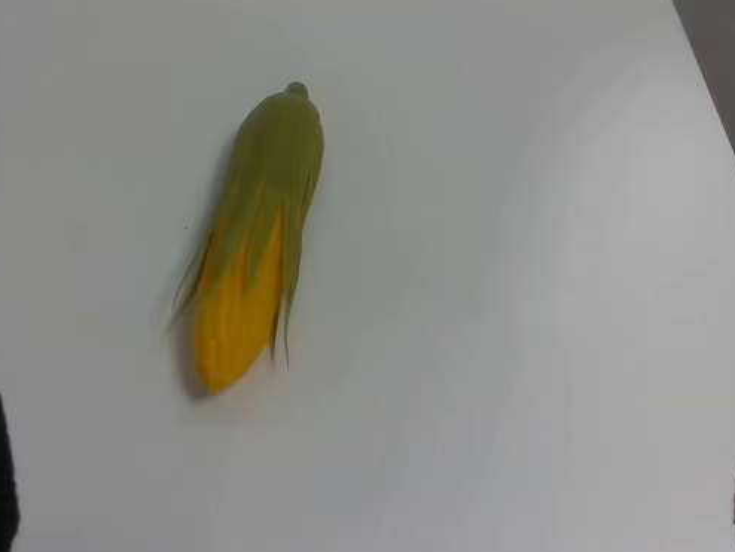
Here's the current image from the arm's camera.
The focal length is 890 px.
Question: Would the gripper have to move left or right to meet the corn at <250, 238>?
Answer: Left

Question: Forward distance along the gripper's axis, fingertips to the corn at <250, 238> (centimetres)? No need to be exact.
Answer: 29 centimetres

